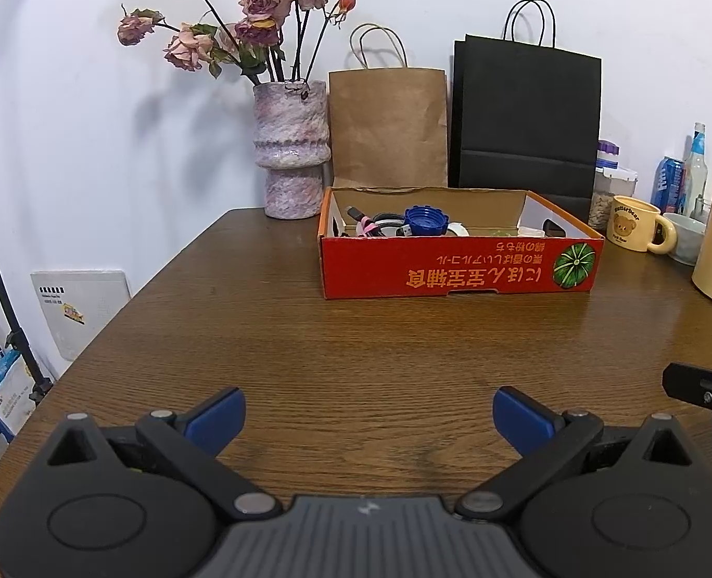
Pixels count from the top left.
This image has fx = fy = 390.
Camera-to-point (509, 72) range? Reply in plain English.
Close to 519 millimetres.
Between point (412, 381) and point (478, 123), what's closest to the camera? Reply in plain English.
Point (412, 381) is nearer the lens.
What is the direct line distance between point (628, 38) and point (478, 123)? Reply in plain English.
Estimated: 442 millimetres.
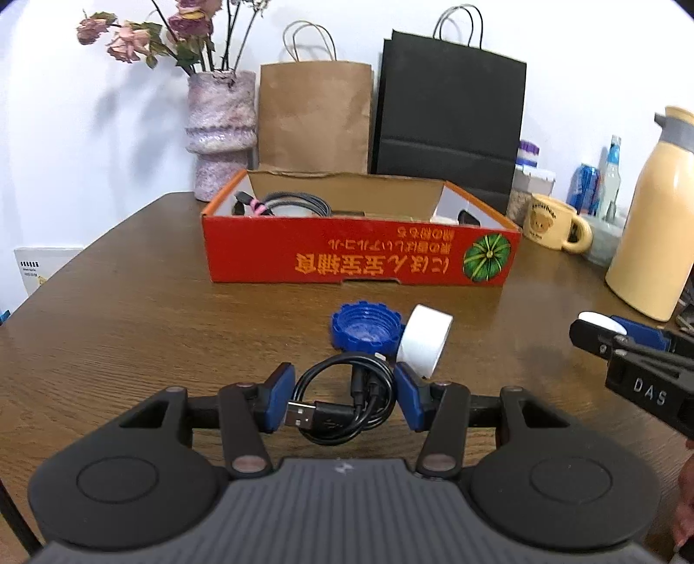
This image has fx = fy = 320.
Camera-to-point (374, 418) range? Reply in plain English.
Close to 133 millimetres.
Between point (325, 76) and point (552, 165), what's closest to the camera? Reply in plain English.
Point (325, 76) is nearer the lens.
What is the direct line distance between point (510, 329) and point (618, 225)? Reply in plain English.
Estimated: 606 millimetres.
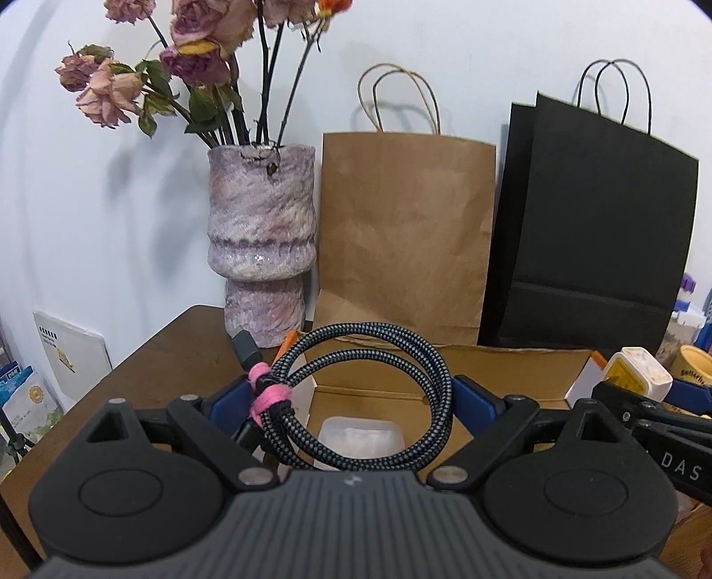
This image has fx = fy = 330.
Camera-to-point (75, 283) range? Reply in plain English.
Close to 581 millimetres.
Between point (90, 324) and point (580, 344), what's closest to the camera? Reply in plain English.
Point (580, 344) is nearer the lens.
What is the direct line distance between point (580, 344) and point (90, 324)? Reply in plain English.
Estimated: 953 millimetres.
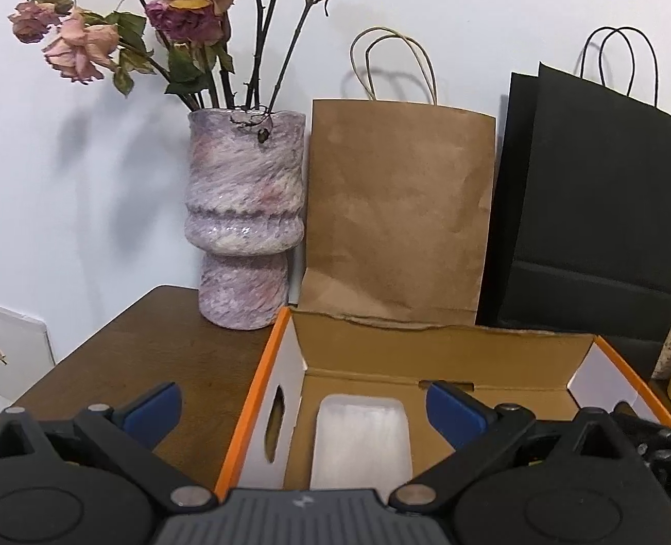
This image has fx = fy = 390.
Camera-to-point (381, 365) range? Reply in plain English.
Close to 350 millimetres.
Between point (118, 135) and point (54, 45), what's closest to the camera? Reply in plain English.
Point (54, 45) is nearer the lens.
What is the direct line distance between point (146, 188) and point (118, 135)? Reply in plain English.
Estimated: 96 millimetres.
